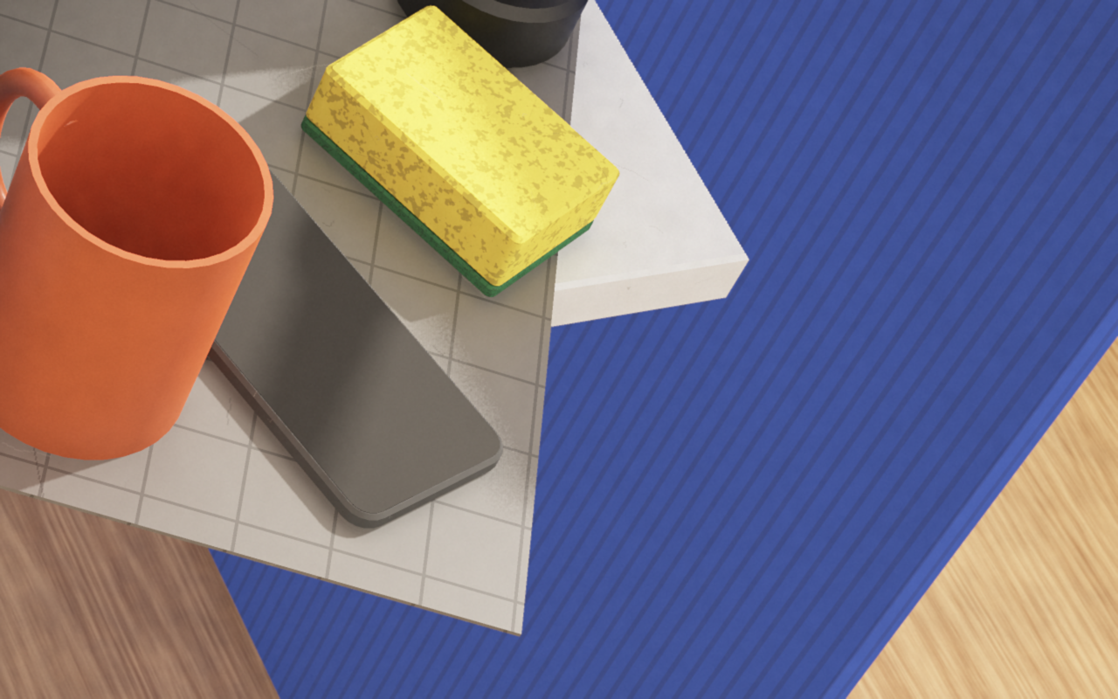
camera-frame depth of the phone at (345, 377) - 4.2 ft
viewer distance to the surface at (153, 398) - 4.0 ft
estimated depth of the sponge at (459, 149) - 4.4 ft
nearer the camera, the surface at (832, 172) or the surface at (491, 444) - the surface at (491, 444)
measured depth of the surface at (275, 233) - 4.3 ft
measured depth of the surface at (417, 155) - 4.4 ft
